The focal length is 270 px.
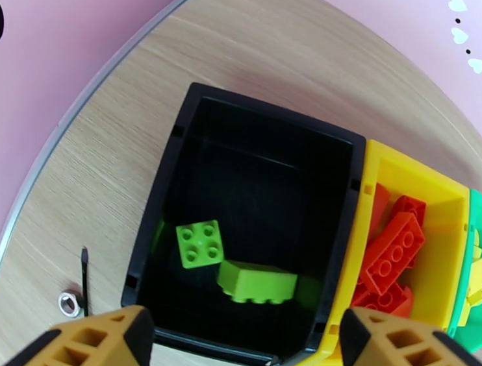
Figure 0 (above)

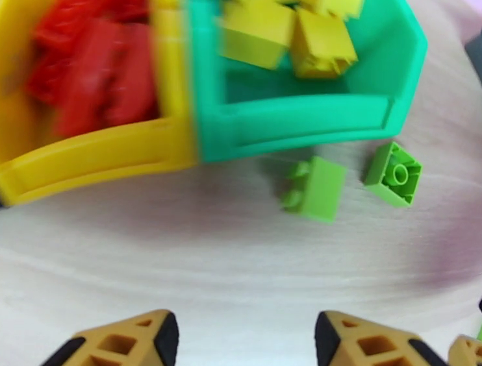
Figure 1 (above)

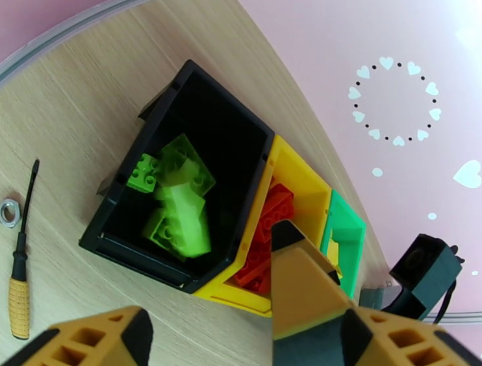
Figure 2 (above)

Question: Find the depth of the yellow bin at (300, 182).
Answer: 0.339 m

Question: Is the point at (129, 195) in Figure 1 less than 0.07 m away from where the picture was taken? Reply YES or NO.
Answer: NO

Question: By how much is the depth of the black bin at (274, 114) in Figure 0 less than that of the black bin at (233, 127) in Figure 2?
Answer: 0.122 m

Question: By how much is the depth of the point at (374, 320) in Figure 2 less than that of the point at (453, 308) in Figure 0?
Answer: 0.072 m

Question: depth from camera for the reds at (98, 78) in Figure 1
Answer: 0.116 m

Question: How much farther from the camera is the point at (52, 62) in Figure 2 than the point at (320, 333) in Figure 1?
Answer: 0.116 m

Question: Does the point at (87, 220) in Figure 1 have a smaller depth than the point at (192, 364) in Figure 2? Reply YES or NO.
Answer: YES

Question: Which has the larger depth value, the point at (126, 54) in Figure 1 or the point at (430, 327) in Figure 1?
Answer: the point at (430, 327) in Figure 1

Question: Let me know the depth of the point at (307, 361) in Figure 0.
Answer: 0.148 m

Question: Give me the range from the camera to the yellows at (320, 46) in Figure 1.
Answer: 0.138 m

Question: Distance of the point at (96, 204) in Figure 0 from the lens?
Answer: 0.216 m

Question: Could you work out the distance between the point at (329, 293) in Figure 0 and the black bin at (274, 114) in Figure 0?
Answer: 0.112 m

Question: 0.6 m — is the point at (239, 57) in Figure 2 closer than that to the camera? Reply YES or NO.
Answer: YES

